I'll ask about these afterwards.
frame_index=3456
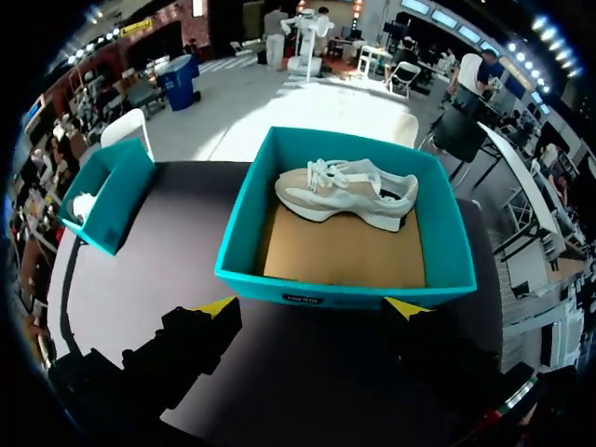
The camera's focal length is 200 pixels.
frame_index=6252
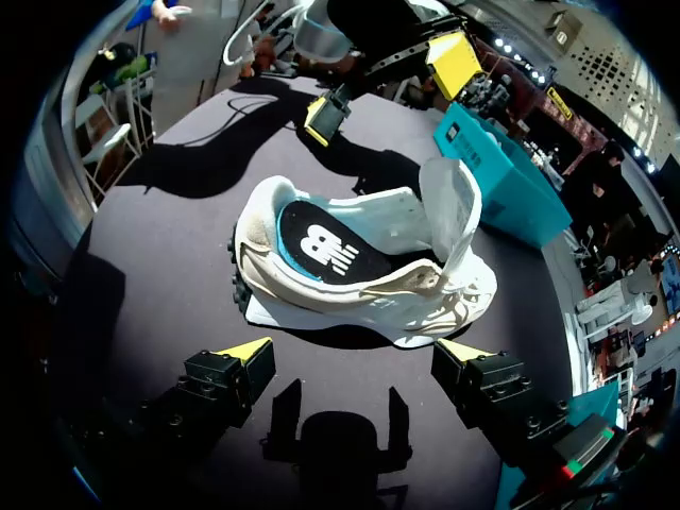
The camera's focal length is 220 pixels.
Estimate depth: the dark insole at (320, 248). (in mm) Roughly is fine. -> 153
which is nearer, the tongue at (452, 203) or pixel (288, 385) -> tongue at (452, 203)
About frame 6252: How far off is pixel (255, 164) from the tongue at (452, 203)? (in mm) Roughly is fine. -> 283
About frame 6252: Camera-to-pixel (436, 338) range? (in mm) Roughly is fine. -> 219
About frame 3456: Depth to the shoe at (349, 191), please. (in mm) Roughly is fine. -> 331
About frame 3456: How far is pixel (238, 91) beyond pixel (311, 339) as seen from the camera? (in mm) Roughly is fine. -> 2183
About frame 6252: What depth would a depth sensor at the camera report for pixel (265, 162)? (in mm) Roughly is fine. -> 298
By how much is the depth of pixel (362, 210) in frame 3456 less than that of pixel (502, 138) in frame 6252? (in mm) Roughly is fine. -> 168
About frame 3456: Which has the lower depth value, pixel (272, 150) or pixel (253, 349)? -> pixel (253, 349)
